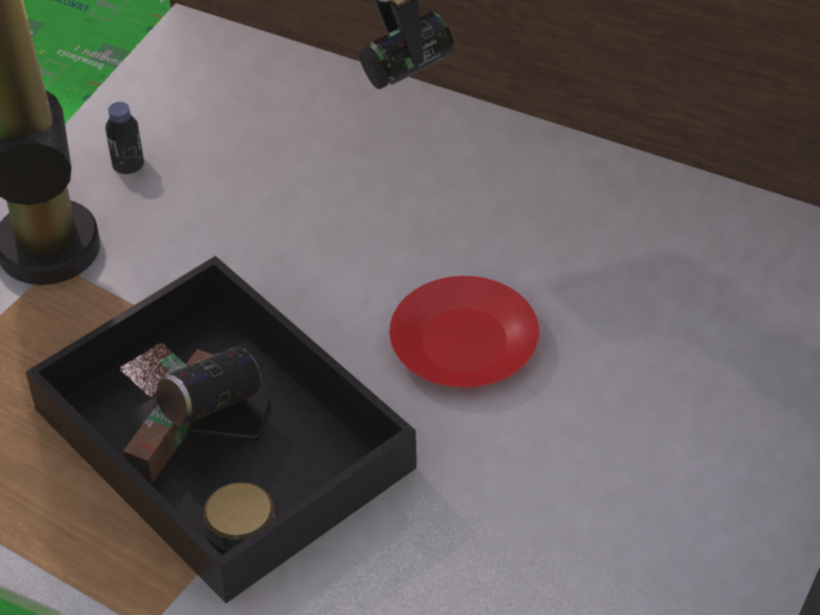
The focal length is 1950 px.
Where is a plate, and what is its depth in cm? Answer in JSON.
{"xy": [464, 331], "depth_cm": 257.7}
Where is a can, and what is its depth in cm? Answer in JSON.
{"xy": [208, 386], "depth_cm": 240.0}
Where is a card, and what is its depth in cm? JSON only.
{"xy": [151, 367], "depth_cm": 244.9}
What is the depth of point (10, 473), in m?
2.436
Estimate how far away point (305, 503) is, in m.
2.303
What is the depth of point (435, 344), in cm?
256.3
